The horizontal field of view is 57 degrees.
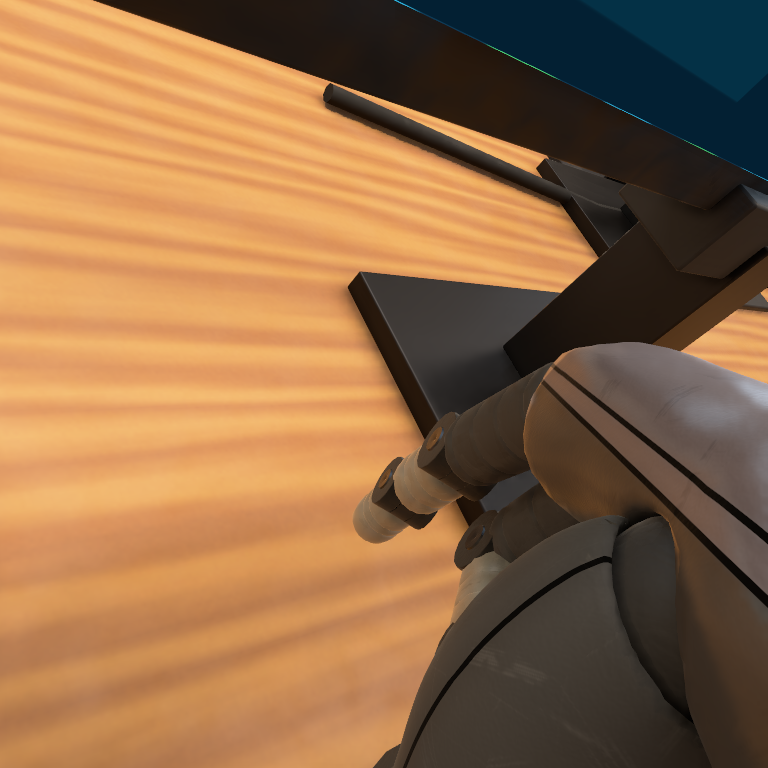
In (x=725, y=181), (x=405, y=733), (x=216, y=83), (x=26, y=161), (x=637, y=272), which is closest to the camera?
(x=405, y=733)

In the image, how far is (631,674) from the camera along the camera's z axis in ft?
0.225

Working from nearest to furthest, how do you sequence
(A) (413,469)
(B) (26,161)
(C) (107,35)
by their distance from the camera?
(A) (413,469)
(B) (26,161)
(C) (107,35)

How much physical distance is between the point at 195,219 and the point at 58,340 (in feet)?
0.470

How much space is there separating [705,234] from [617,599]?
0.341 meters

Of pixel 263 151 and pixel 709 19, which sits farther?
pixel 263 151

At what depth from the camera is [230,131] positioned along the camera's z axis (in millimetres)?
531

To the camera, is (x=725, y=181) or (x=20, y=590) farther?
(x=725, y=181)

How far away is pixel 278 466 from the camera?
0.368 meters

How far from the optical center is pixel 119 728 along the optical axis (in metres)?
0.255

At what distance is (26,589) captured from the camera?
0.867 feet

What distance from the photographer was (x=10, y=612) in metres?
0.257

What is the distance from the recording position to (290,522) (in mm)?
351

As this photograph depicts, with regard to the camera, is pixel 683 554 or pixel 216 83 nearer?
pixel 683 554

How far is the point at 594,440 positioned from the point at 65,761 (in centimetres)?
23.2

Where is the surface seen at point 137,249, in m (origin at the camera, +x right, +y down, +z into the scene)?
(-0.140, -0.077, 0.402)

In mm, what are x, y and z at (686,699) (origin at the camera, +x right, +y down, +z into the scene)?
(29, 31, 69)

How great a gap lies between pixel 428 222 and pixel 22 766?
506 millimetres

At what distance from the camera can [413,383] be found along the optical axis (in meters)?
0.453

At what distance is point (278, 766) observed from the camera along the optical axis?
279mm

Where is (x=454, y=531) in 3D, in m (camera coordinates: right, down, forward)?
(0.041, 0.087, 0.415)

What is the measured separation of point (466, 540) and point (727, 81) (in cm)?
19.9

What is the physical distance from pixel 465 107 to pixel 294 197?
32.4 cm
